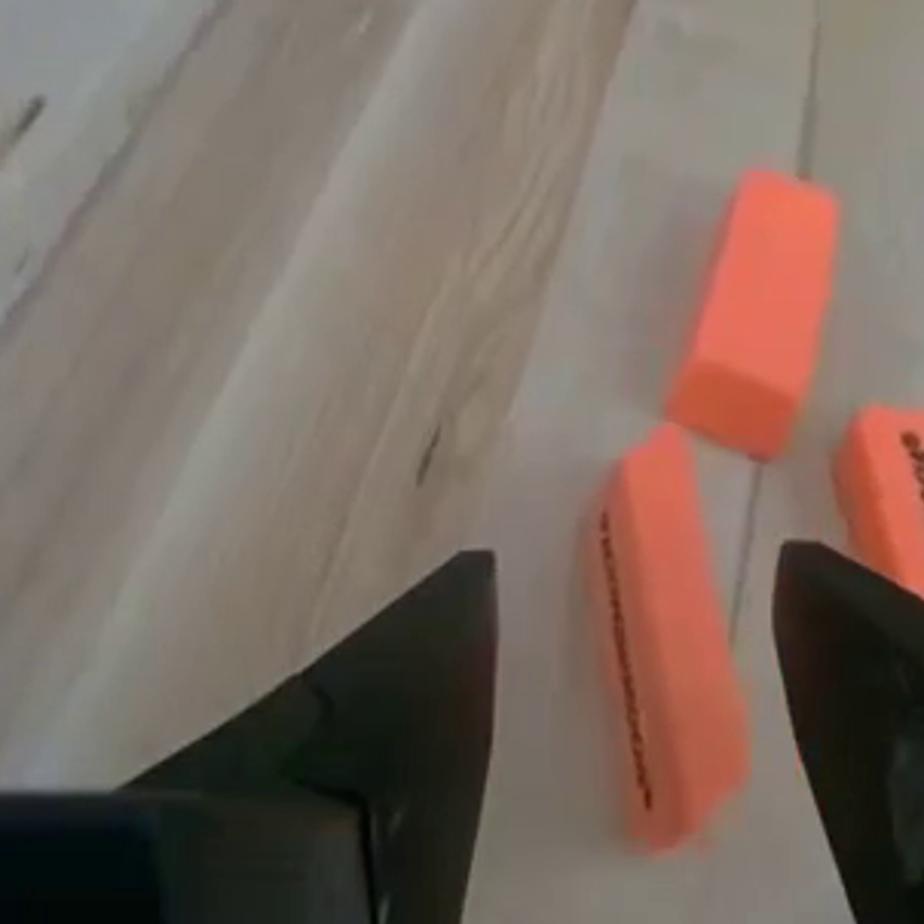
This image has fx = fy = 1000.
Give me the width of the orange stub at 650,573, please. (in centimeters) 1.8 cm
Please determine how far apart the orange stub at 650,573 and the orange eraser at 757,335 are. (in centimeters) 5.7 cm
